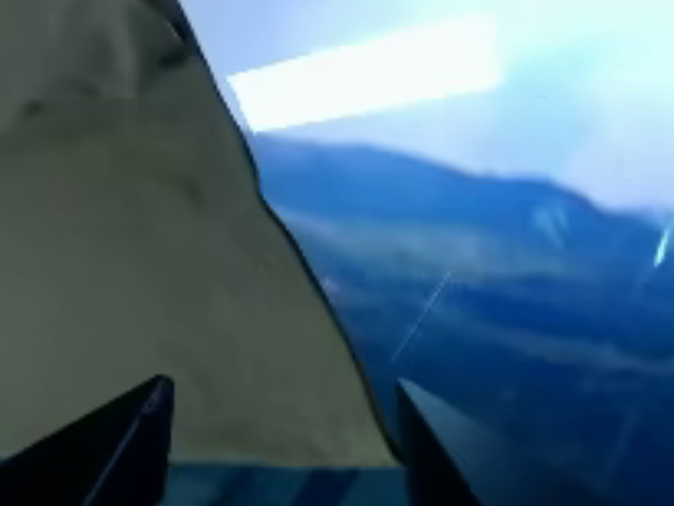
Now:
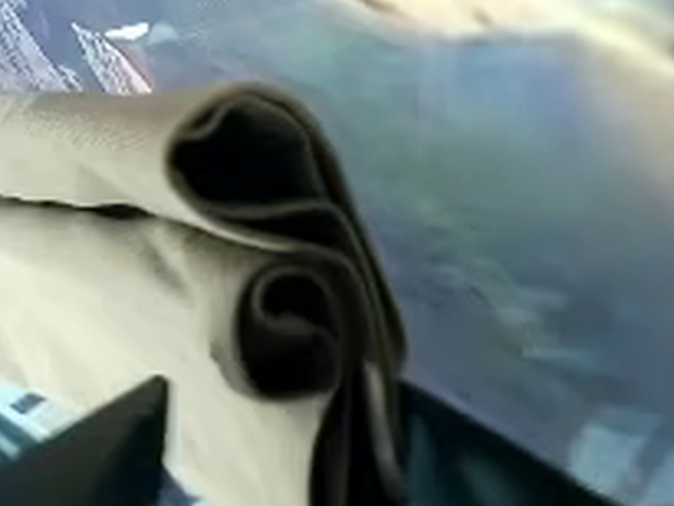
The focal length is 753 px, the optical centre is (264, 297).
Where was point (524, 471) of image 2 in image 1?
on the gripper
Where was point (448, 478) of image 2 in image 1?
on the gripper
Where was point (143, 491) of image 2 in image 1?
on the gripper
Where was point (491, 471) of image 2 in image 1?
on the gripper
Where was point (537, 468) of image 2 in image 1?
on the gripper
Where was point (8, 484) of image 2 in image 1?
on the gripper
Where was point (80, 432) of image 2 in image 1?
on the gripper
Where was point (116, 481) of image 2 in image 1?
on the gripper
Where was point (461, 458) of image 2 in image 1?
on the gripper
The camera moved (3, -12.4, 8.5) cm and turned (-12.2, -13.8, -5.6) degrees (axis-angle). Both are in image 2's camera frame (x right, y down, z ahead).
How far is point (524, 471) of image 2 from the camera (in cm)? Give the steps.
In image 1: it moves with the camera, so can't triangulate
Depth by eye ≈ 14.1 cm
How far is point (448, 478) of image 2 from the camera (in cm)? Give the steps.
In image 1: it moves with the camera, so can't triangulate
Depth by eye ≈ 15.3 cm
